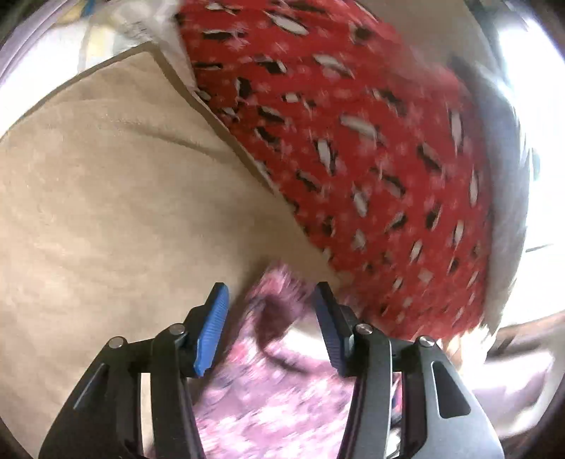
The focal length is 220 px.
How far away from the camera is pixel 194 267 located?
0.171m

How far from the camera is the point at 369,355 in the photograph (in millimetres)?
62

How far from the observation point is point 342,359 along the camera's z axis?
0.071 m

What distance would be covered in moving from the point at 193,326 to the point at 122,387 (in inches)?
1.64

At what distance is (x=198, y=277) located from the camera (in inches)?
6.83

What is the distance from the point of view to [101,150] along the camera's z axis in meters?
0.120

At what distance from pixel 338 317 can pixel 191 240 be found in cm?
13.5

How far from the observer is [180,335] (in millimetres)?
72

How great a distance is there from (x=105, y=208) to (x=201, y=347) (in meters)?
0.125

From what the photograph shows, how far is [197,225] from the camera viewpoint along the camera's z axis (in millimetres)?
179

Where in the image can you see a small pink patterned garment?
(283, 395)

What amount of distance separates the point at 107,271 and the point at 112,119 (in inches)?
4.96

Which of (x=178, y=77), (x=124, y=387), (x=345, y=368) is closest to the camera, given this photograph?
(x=124, y=387)

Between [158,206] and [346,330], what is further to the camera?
[158,206]

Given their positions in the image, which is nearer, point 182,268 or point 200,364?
point 200,364

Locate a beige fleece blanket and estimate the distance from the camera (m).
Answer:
(106, 212), 0.121 m

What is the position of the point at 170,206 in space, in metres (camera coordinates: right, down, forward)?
(-0.088, -0.022, 0.162)

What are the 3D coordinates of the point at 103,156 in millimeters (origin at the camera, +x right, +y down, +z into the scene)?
(-136, -60, 121)

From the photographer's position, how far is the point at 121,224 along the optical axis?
0.129 meters
